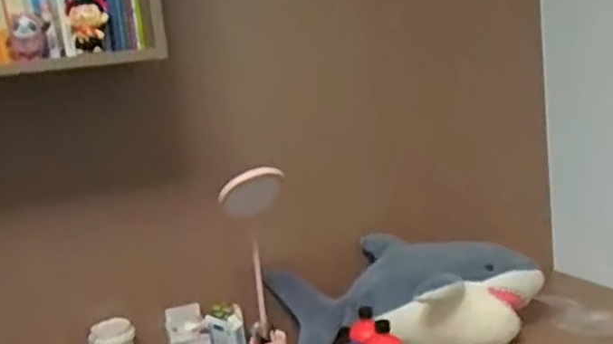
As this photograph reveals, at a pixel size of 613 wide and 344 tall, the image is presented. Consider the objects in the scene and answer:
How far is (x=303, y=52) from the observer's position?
141.1cm

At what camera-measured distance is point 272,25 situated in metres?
1.33

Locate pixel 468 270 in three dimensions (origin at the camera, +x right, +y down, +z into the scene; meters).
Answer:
(0.344, 0.208, 1.427)

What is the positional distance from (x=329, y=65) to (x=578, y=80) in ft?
2.46

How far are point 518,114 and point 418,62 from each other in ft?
1.21

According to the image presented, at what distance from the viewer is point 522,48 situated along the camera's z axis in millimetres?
1797

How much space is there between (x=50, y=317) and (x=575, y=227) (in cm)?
137.2

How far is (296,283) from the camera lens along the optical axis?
57.93 inches

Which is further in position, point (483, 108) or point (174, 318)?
point (483, 108)

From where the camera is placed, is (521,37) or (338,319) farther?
(521,37)

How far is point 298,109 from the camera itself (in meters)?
1.44

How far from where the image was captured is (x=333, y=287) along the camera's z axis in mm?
1514

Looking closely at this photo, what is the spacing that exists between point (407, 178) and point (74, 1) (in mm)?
867

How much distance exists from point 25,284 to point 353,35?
877mm

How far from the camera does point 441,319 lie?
139.7cm

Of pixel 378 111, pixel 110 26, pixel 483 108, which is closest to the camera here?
pixel 110 26

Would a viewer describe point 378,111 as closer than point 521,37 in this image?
Yes

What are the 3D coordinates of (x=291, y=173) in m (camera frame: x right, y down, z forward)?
(-0.034, 0.003, 1.463)

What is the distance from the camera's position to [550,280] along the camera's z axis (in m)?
1.76

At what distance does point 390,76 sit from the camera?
157.3 centimetres

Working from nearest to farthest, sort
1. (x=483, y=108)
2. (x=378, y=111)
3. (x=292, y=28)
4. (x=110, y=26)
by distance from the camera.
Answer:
(x=110, y=26), (x=292, y=28), (x=378, y=111), (x=483, y=108)

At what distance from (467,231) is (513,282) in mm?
341

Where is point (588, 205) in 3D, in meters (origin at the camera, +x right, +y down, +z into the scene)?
(0.758, 0.091, 1.814)
